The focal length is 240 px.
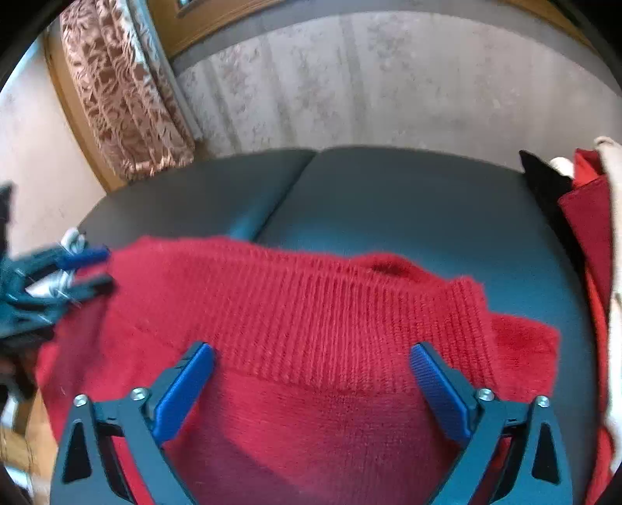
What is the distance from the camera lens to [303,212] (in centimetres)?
24.7

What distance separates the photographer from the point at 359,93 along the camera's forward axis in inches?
14.19

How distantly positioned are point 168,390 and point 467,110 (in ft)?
1.712

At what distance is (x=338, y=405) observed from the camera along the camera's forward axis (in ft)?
0.323

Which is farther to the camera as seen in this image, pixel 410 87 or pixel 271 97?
pixel 271 97

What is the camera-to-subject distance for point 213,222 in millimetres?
272

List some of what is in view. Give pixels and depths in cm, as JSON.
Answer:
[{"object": "red knitted sweater", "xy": [311, 311], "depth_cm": 12.6}]

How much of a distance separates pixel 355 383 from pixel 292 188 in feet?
0.789

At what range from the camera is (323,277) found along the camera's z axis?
0.137 metres

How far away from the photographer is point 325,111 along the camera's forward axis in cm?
41.9

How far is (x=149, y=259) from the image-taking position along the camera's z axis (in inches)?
6.18

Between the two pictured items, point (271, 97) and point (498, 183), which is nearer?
point (498, 183)

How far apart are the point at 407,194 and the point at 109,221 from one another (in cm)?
60.9

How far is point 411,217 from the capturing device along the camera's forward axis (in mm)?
212

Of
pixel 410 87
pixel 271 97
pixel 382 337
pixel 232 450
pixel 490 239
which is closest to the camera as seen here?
pixel 232 450

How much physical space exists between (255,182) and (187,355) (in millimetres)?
275

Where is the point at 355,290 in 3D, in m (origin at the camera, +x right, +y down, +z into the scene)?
(0.025, 0.012, 0.133)

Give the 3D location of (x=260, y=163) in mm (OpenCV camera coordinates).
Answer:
(-81, -174, 358)
